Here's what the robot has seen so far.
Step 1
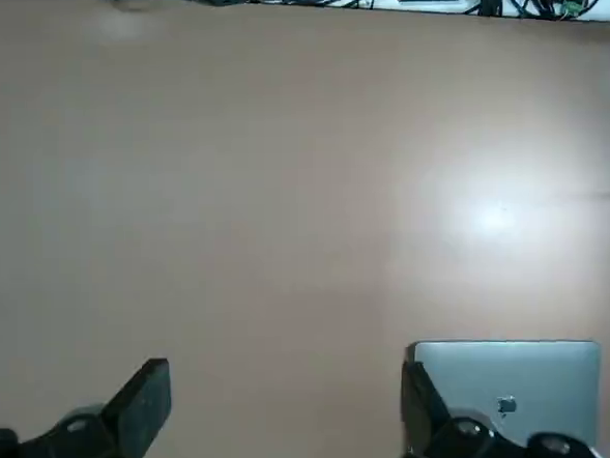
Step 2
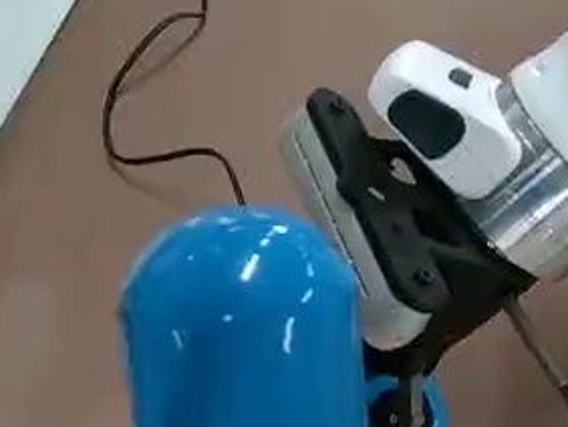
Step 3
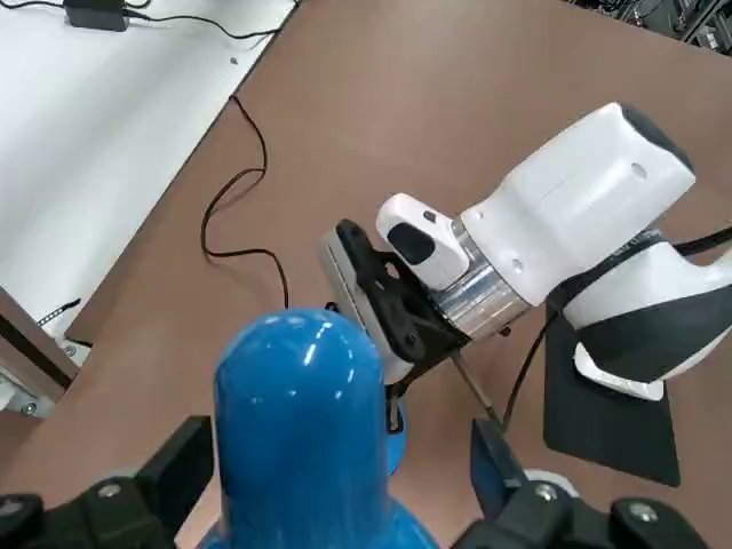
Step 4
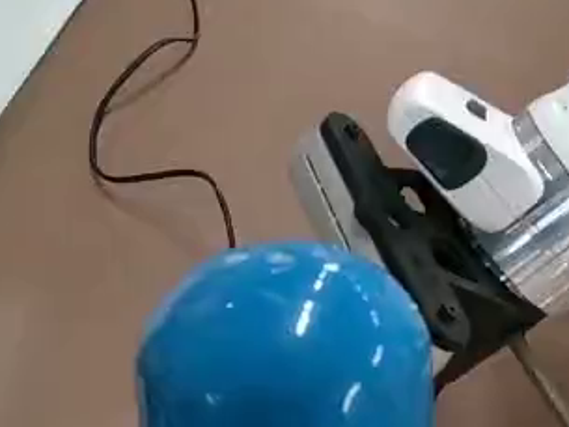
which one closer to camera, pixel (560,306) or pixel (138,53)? Pixel (560,306)
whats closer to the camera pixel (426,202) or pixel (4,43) Pixel (426,202)
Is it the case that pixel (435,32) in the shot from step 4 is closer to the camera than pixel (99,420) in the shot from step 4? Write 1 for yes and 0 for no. 0
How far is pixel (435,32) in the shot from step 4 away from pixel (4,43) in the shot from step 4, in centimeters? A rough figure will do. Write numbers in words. Thirty-seven centimetres
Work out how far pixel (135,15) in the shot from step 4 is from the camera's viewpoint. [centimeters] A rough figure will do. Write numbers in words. Sixty-four centimetres
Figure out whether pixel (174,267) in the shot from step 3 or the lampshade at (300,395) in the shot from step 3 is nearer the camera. The lampshade at (300,395) in the shot from step 3
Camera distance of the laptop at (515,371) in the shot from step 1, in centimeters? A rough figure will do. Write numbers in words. Sixty-three centimetres
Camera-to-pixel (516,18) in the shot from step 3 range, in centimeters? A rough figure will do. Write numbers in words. One hundred one centimetres
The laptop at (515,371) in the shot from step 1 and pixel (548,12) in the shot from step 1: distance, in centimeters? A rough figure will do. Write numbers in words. Fifty-seven centimetres
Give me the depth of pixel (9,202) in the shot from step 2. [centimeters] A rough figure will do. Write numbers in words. Fifty-seven centimetres
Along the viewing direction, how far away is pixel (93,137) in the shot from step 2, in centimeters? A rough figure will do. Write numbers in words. Sixty centimetres
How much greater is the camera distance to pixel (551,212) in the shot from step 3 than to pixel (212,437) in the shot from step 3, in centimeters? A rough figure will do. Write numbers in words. Thirteen centimetres
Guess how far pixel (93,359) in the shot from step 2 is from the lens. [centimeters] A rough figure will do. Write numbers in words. Fifty-one centimetres
